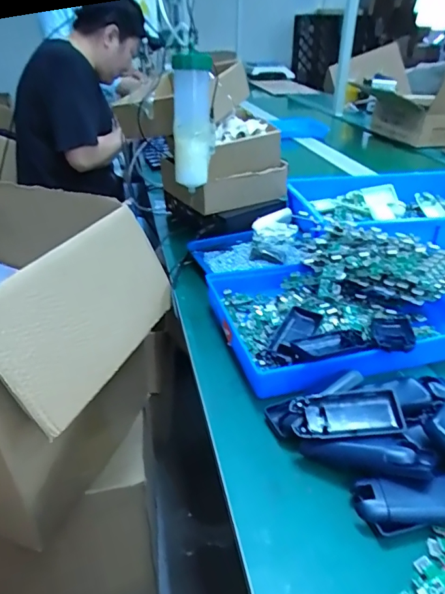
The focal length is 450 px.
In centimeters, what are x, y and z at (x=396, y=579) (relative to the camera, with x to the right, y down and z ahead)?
(13.7, 22.3, 35.9)

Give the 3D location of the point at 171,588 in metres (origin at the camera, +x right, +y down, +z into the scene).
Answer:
(-0.122, 0.694, 1.083)

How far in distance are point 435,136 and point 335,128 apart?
898mm

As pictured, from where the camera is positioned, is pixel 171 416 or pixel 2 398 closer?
pixel 2 398

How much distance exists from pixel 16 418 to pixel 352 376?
1.348 feet

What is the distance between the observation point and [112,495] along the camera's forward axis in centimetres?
78.4

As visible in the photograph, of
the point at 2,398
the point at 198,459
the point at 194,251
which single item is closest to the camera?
the point at 2,398

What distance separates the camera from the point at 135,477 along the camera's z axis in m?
0.79

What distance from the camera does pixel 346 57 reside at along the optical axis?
2.27 m

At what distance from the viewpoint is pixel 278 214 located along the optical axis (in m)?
0.94

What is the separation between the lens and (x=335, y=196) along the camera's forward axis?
3.559 ft

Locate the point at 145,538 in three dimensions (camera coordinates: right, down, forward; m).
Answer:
(-0.146, 0.457, 0.861)

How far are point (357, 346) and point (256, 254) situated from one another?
33.6 cm

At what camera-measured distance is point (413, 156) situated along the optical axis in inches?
69.71

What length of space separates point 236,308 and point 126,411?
0.34 meters

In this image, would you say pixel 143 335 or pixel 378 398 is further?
pixel 143 335

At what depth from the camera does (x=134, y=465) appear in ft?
2.63

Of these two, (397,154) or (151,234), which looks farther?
(397,154)

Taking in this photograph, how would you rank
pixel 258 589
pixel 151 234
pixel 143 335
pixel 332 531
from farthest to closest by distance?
pixel 151 234
pixel 143 335
pixel 332 531
pixel 258 589

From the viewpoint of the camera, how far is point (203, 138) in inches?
29.29

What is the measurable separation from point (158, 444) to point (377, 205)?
86.2 centimetres

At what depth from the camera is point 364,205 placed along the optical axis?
1.01m

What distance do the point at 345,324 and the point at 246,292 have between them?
173 mm
